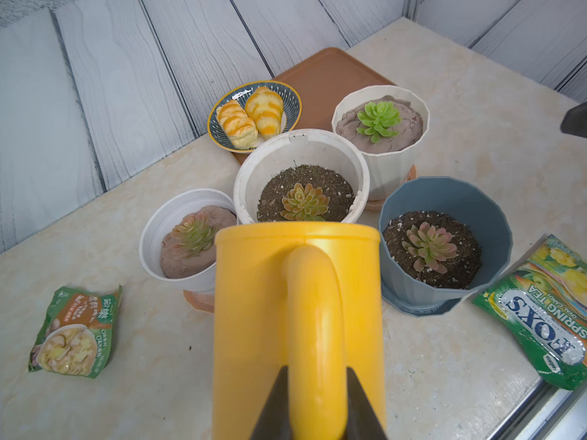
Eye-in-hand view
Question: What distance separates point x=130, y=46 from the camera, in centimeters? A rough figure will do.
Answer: 46 centimeters

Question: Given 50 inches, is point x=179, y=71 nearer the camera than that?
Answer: Yes

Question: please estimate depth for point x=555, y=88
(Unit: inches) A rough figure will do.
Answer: 20 inches

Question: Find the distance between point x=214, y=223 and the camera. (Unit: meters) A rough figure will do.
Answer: 0.34 meters

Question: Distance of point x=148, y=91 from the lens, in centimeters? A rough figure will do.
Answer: 50 centimeters

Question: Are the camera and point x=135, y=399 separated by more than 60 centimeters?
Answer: No

